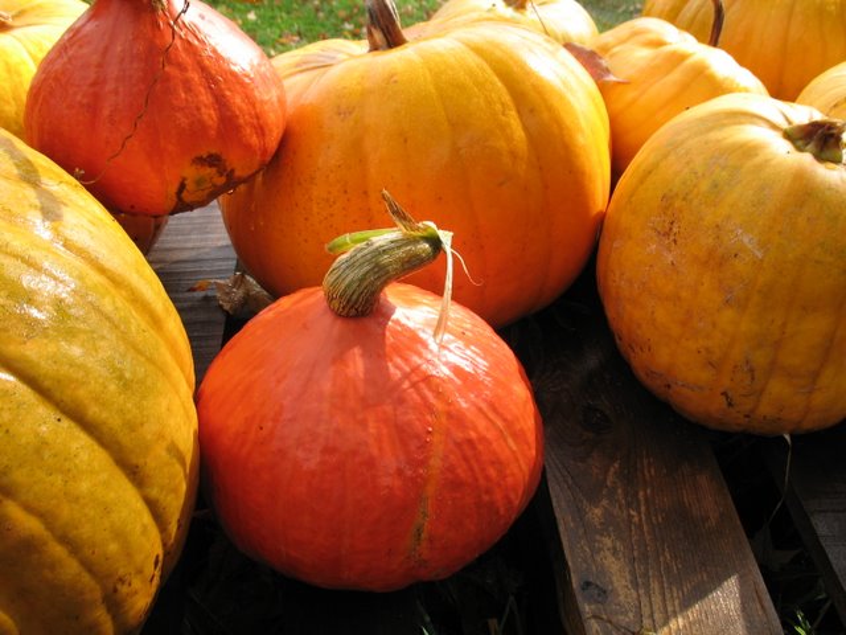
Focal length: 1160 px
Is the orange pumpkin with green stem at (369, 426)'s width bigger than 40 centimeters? no
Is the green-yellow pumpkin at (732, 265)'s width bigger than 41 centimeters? no
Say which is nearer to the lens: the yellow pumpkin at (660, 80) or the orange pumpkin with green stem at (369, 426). the orange pumpkin with green stem
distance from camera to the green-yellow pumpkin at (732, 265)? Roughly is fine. 81 centimeters
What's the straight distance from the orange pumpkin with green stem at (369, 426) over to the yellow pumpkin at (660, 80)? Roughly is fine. 48 centimeters
